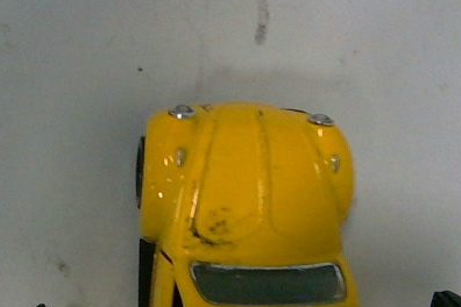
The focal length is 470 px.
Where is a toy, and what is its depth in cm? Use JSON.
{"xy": [254, 305], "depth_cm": 8.1}
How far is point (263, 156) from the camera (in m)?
0.089
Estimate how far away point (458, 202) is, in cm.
13.9
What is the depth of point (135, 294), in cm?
11.8
